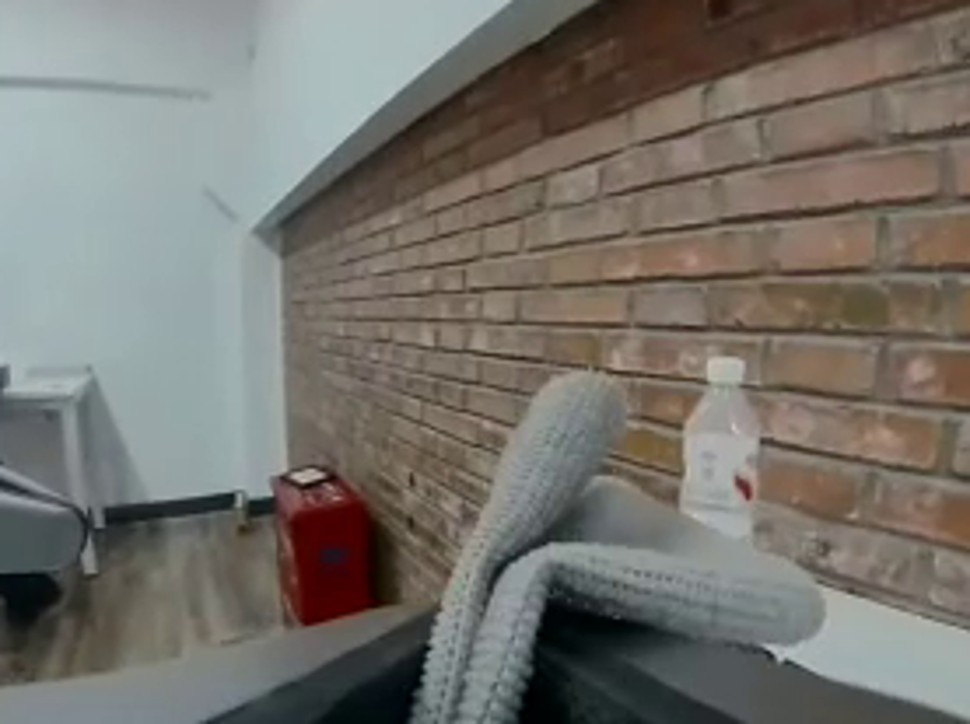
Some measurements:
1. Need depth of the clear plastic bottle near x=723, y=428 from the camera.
Around 417 millimeters.
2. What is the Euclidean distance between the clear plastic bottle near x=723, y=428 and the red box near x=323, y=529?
I'd say 1121 millimeters.
